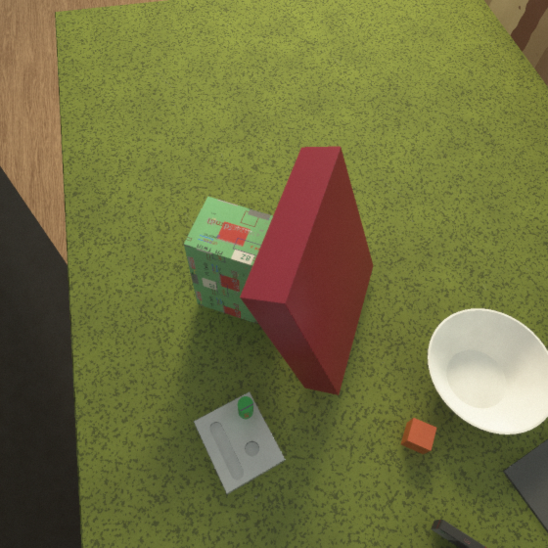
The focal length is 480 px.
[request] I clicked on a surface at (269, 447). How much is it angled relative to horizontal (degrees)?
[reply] 0
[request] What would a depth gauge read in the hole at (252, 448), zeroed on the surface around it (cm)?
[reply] 0.7
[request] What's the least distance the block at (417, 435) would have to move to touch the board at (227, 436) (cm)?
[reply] 12.7
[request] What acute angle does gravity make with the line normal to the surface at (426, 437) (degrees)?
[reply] 0
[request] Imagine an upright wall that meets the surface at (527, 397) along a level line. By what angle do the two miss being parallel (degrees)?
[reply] 39
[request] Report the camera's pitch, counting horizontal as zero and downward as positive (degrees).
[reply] 61
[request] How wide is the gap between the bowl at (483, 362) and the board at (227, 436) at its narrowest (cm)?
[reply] 17.4
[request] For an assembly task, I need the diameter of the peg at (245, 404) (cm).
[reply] 1.6
